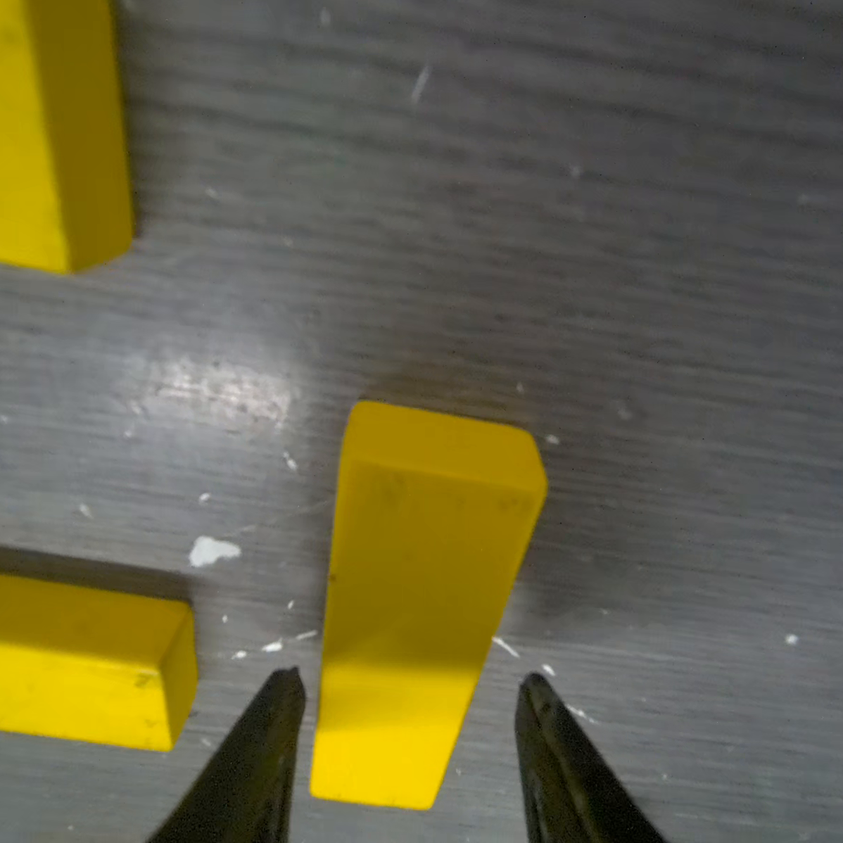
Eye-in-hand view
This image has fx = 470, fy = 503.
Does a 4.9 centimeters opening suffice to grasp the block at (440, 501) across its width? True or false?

True.

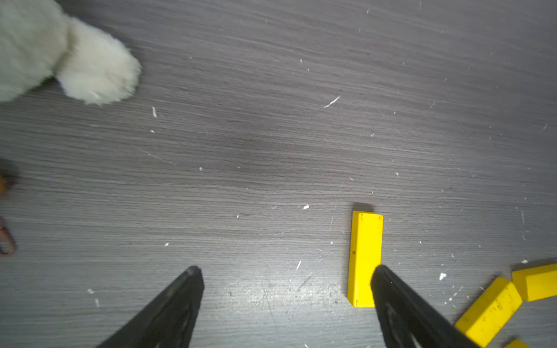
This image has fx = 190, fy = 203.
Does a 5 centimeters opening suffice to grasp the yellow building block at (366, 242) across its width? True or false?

True.

